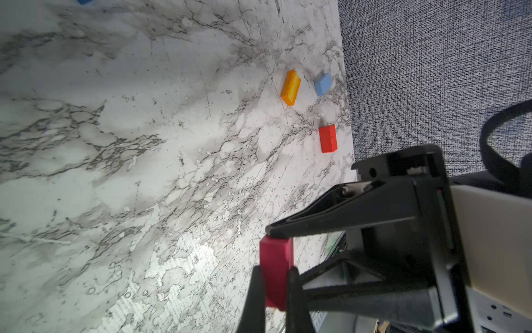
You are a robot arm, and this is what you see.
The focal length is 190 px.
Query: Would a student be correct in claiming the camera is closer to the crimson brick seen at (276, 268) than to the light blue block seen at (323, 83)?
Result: yes
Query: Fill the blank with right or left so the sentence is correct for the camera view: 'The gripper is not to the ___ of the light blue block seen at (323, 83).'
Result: right
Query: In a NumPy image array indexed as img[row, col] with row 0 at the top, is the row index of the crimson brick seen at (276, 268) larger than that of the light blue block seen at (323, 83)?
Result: yes
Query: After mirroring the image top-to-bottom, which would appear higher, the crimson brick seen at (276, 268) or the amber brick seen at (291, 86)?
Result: the crimson brick
